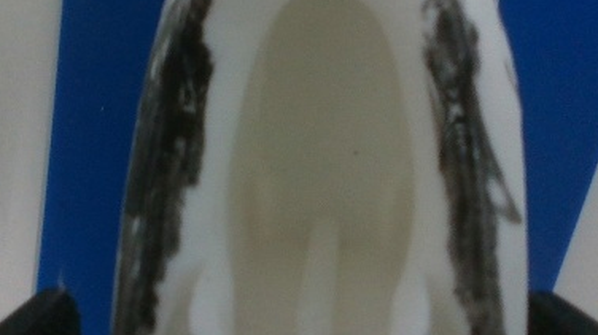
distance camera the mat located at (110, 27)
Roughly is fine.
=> 14 cm
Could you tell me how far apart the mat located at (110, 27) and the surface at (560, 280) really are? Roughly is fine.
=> 11 cm
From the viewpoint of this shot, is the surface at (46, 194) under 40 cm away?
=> yes
